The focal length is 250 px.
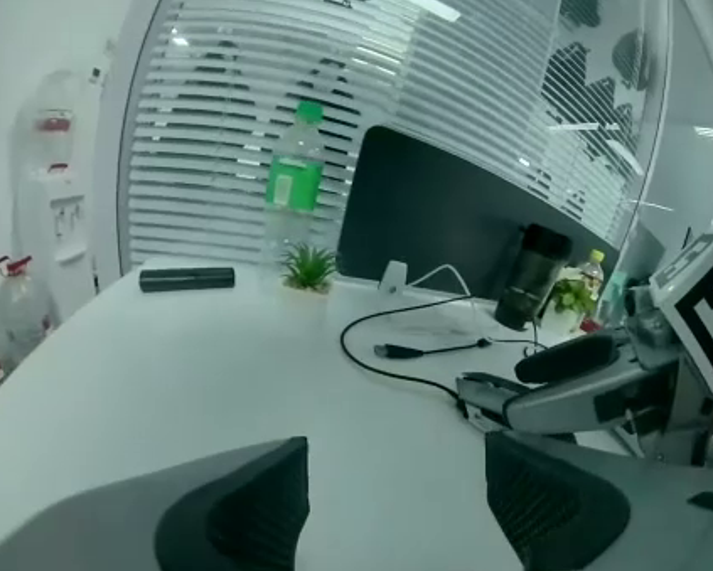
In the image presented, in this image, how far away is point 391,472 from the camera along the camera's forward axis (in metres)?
0.13

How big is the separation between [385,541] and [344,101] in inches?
19.90

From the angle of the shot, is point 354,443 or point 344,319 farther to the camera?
point 344,319

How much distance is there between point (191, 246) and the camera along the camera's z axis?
39.6 centimetres

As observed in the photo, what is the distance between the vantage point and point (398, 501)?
114mm

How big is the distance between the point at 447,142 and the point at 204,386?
1.642 ft

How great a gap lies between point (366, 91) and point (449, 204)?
0.23m

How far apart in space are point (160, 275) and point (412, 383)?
1.019 feet

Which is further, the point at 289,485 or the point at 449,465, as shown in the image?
the point at 449,465

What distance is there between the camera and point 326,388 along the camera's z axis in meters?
0.20

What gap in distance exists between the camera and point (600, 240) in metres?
0.49

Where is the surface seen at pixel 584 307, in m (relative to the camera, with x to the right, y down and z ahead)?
(0.440, 0.032, 0.379)

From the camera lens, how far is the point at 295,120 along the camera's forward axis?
26.9cm

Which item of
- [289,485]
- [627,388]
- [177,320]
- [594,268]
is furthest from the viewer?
[594,268]

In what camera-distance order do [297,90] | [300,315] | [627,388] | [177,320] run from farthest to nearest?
[297,90] → [300,315] → [177,320] → [627,388]

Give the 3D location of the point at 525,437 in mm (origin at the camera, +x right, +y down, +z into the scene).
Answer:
(54, 49, 63)

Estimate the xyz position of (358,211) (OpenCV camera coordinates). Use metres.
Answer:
(0.001, -0.111, 0.379)

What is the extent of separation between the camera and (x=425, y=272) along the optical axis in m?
0.44

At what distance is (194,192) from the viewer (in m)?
0.37

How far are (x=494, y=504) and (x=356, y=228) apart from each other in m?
0.37

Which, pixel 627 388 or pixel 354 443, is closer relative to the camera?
pixel 627 388

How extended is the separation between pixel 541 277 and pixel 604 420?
13.41 inches

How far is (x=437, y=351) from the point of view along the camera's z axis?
0.909 ft
